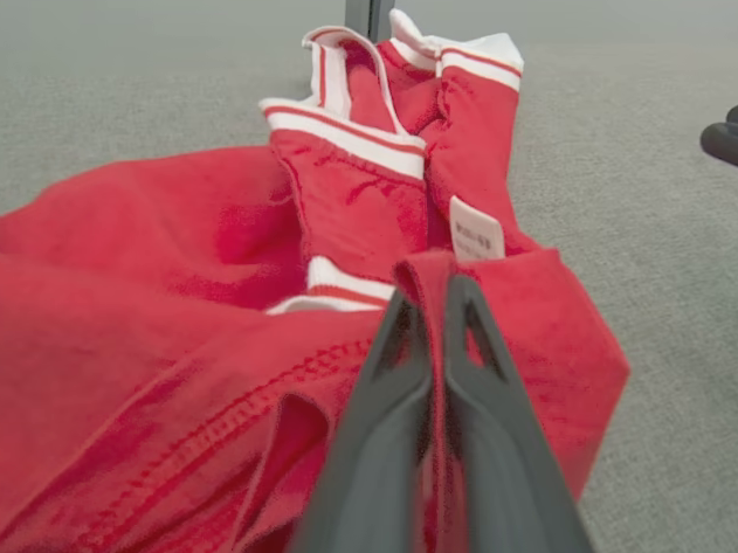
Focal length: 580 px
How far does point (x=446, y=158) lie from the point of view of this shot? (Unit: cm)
22.1 centimeters
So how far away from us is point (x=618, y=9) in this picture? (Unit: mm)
768 millimeters
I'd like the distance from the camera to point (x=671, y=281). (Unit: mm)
223 millimeters
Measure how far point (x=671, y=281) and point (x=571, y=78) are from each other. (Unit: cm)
18.3 centimeters
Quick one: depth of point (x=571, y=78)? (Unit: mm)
352 millimeters
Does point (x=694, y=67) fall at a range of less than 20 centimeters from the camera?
nope
